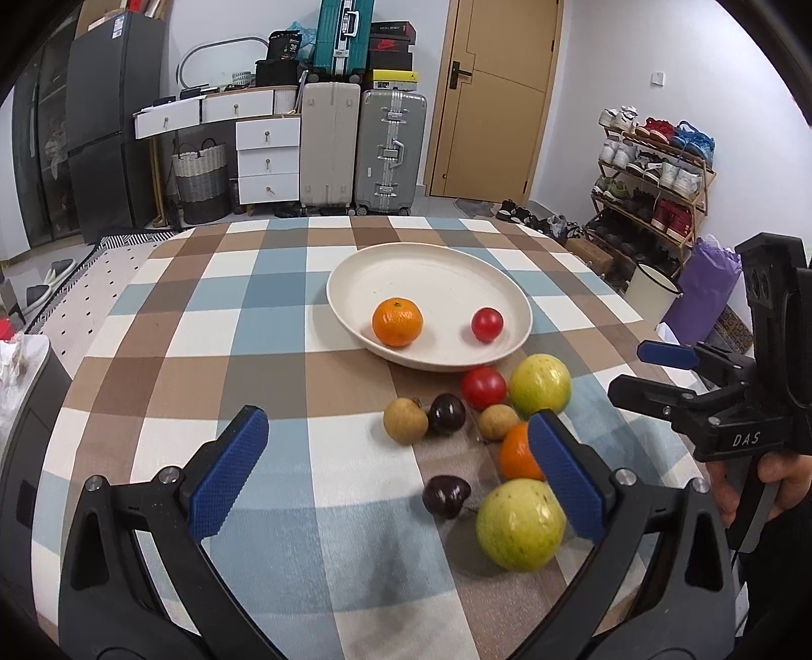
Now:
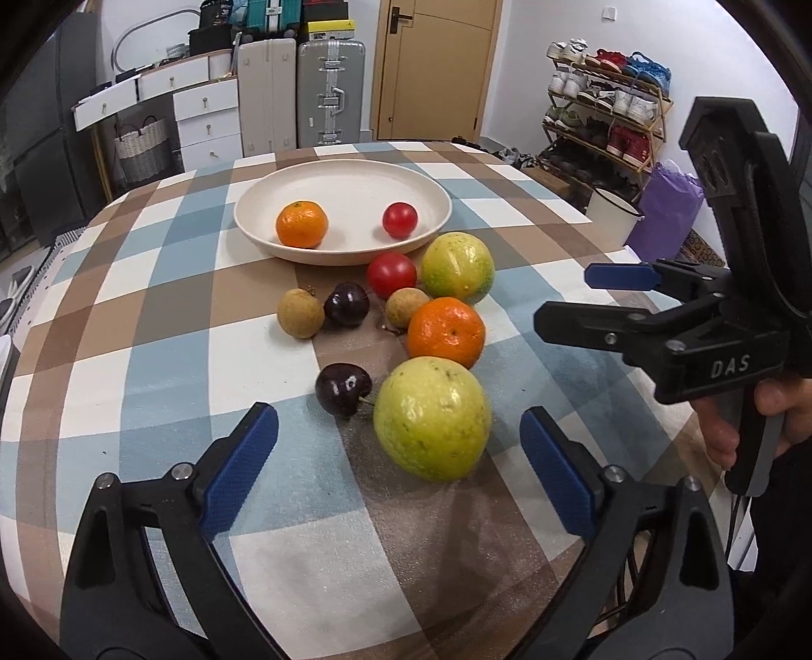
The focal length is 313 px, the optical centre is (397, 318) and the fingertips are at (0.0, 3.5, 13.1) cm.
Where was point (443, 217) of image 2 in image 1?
[526, 327]
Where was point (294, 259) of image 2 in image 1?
[389, 358]
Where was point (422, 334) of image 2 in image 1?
[516, 454]
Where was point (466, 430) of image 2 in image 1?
[553, 539]
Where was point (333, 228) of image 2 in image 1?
[425, 327]
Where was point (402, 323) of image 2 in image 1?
[494, 437]
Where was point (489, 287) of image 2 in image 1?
[565, 406]
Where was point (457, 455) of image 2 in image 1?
[543, 556]
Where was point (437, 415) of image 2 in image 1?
[536, 530]
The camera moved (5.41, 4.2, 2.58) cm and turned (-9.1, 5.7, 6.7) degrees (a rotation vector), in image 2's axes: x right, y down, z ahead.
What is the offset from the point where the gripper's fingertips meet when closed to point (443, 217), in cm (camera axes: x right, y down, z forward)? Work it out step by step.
Same point in image 1: (526, 327)
Lens distortion: too large to triangulate
Estimated depth ≈ 28.3 cm
Right of the camera ≈ 4.4 cm
Down from the camera ≈ -9.6 cm
Offset = (right, down, depth) - fingertips = (4.4, -9.6, 28.3) - (0.0, 3.5, 13.1) = (4.4, -13.1, 15.2) cm
If I closed now, would that point be between the fingertips? no
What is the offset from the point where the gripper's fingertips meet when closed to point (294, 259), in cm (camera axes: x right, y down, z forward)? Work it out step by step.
Same point in image 1: (389, 358)
Lens distortion: too large to triangulate
Estimated depth ≈ 23.7 cm
Right of the camera ≈ -8.2 cm
Down from the camera ≈ -4.7 cm
Offset = (right, down, depth) - fingertips = (-8.2, -4.7, 23.7) - (0.0, 3.5, 13.1) = (-8.2, -8.2, 10.6) cm
If I closed now, would that point be between the fingertips? no
